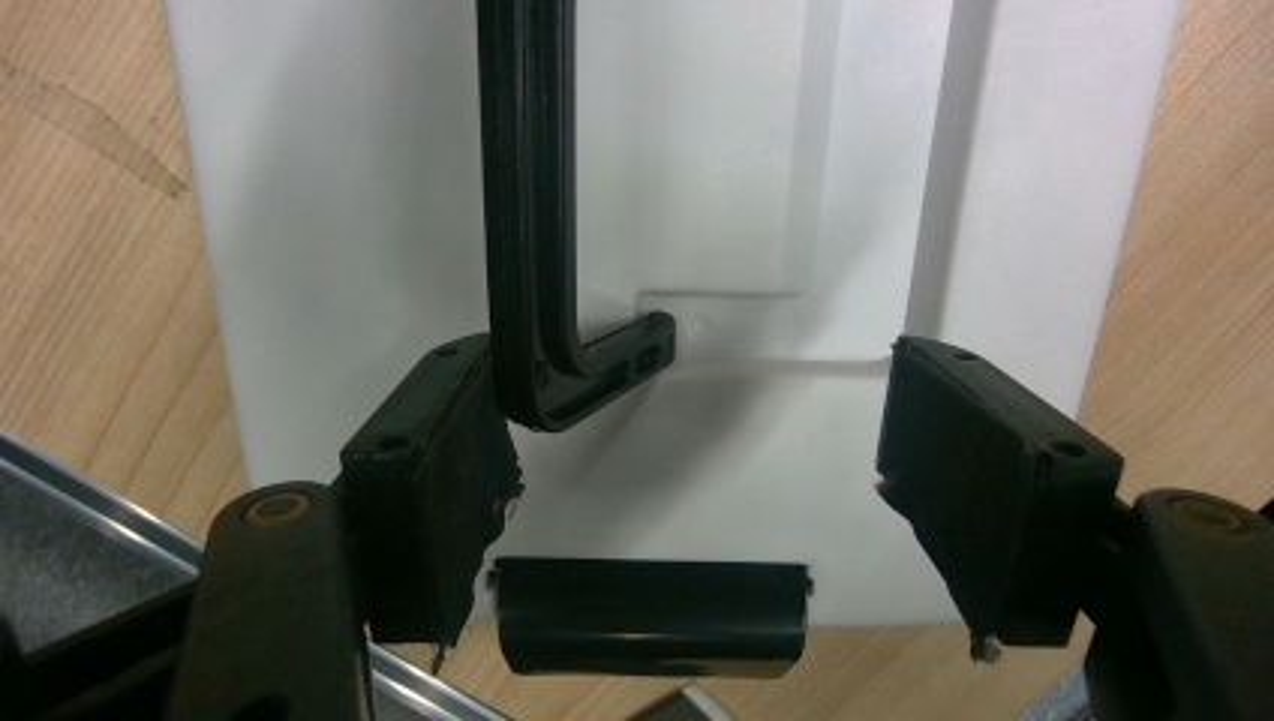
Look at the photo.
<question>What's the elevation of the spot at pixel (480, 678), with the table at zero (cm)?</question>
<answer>It's 0.0 cm up.</answer>
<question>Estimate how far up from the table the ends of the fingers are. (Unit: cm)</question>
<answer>The drop is 4.5 cm.</answer>
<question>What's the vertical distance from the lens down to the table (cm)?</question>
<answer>The camera is at 15.1 cm.</answer>
